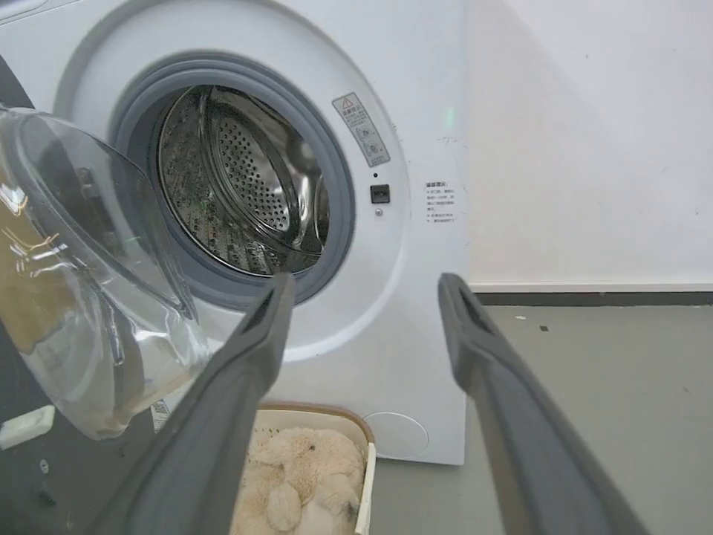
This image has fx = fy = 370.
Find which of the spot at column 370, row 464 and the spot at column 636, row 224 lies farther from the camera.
the spot at column 636, row 224
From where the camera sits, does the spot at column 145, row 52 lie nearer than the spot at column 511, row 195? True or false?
true
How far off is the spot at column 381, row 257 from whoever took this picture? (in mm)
467 mm
